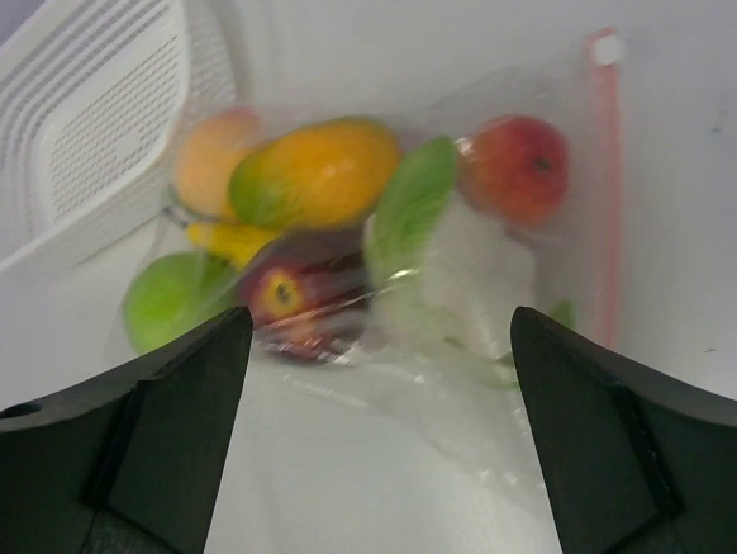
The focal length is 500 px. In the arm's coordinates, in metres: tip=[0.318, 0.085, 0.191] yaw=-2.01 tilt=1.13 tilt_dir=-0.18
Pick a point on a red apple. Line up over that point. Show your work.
Red apple: at (516, 160)
Spot straight below the gripper: (485, 331)
Error right in the picture ≈ 0.015 m
Error up in the picture ≈ 0.090 m
Picture right, in the arm's axes = (cos(yaw), sin(yaw)) = (cos(-2.01), sin(-2.01)) = (-0.425, -0.905)
Picture up, in the arm's axes = (-sin(yaw), cos(yaw)) = (0.905, -0.425)
Move = error right · picture right + error up · picture up = 0.015 · (-0.425, -0.905) + 0.090 · (0.905, -0.425) = (0.075, -0.052) m
Target = tip + move = (0.318, 0.085) + (0.075, -0.052) = (0.393, 0.033) m
Length of the move = √(0.075² + (-0.052)²) = 0.091 m
Already lined up (within 0.02 m)? 0.091 ≥ 0.02, so no
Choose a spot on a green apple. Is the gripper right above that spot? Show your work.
Green apple: at (184, 288)
Spot straight below the gripper: (485, 331)
Error right in the picture ≈ -0.180 m
Error up in the picture ≈ 0.029 m
Picture right, in the arm's axes = (cos(yaw), sin(yaw)) = (cos(-2.01), sin(-2.01)) = (-0.425, -0.905)
Picture up, in the arm's axes = (-sin(yaw), cos(yaw)) = (0.905, -0.425)
Move = error right · picture right + error up · picture up = -0.180 · (-0.425, -0.905) + 0.029 · (0.905, -0.425) = (0.103, 0.151) m
Target = tip + move = (0.318, 0.085) + (0.103, 0.151) = (0.421, 0.236) m
Length of the move = √(0.103² + 0.151²) = 0.183 m
Lined up (within 0.02 m)? 0.183 ≥ 0.02, so no
